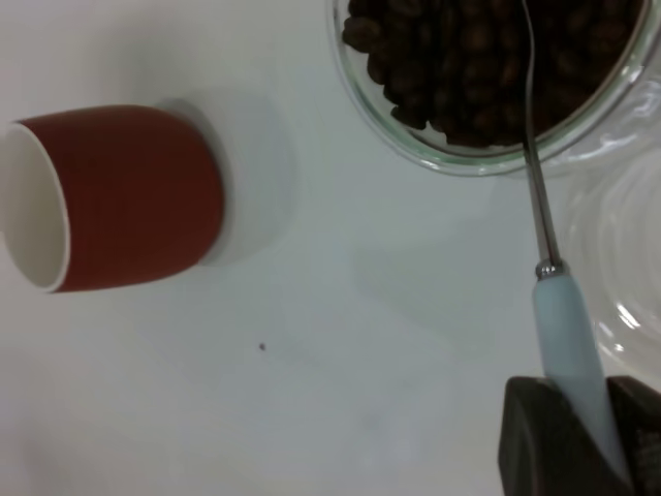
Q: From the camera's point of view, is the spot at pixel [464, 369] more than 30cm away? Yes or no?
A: no
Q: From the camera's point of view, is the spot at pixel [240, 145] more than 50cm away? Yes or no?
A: no
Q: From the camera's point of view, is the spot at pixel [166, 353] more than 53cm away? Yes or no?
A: no
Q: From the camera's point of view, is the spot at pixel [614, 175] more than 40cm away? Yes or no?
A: no
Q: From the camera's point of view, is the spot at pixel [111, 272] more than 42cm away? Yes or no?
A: no
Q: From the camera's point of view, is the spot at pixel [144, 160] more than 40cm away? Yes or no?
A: no
